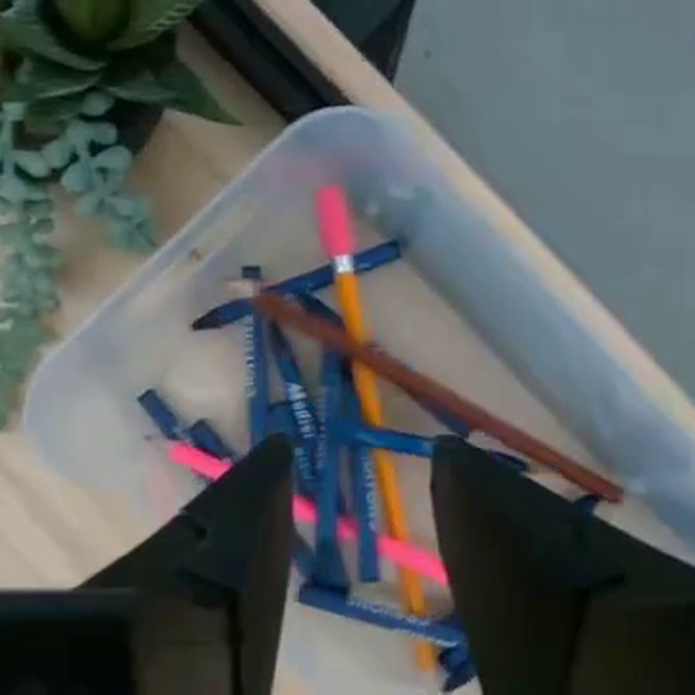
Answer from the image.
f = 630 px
Prompt: What is the forward (approach-axis) distance from the jaw tips to the brown pencil located at (446, 402)?
Response: 12.4 centimeters

